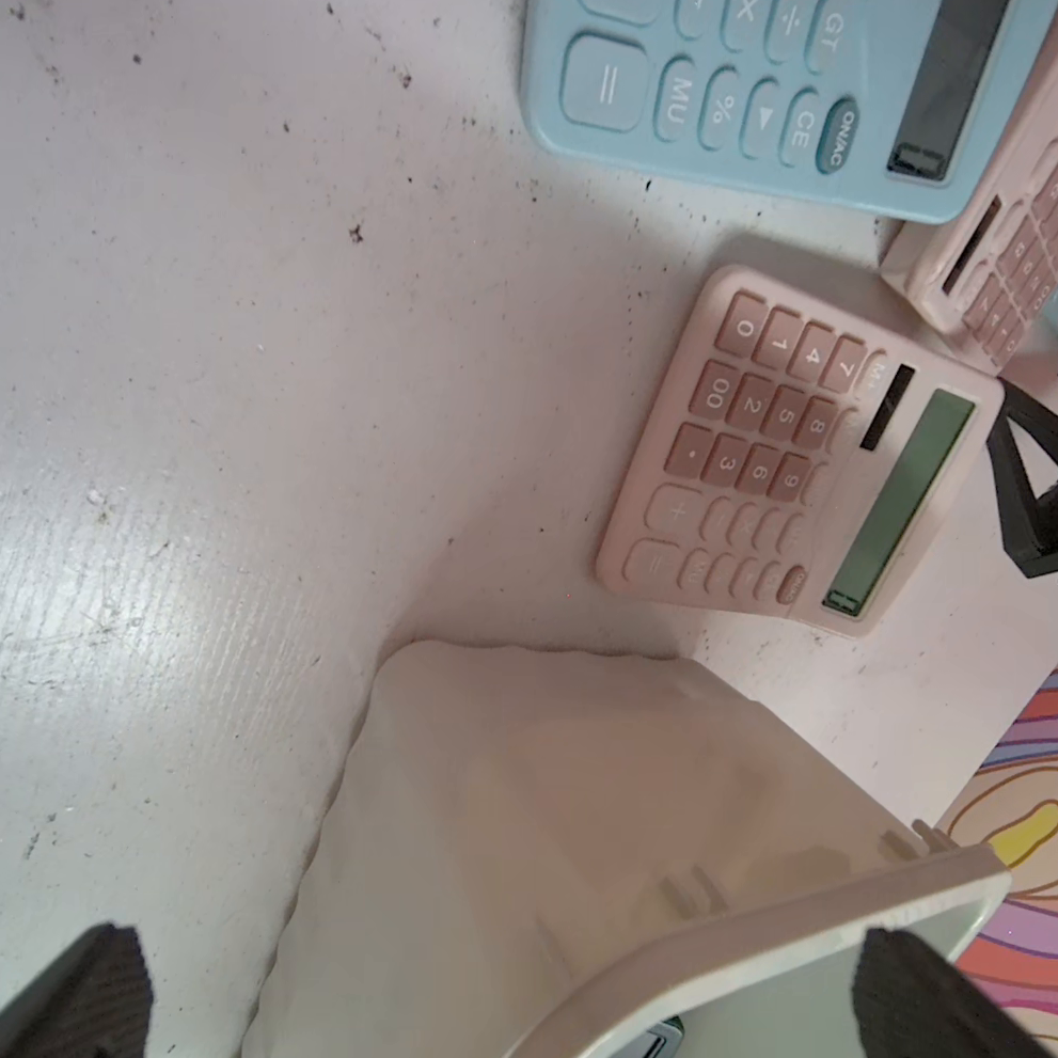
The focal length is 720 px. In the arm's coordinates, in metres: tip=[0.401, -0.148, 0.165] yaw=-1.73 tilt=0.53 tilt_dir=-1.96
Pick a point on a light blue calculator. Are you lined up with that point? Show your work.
Light blue calculator: pixel (817, 67)
Going straight down, the gripper lands at: (276, 488)
Offset right in the image ≈ 0.157 m
Offset up in the image ≈ 0.093 m
Image right, in the arm's axes = (cos(yaw), sin(yaw)) = (cos(-1.73), sin(-1.73)) = (-0.159, -0.987)
Image up, in the arm's axes = (-sin(yaw), cos(yaw)) = (0.987, -0.159)
Move = offset right × image right + offset up × image up = 0.157 × (-0.159, -0.987) + 0.093 × (0.987, -0.159) = (0.067, -0.170) m
Goal = tip + move = (0.401, -0.148) + (0.067, -0.170) = (0.468, -0.318) m
Distance to move = √(0.067² + (-0.170)²) = 0.183 m
Lined up (within 0.02 m)? 0.183 ≥ 0.02, so no
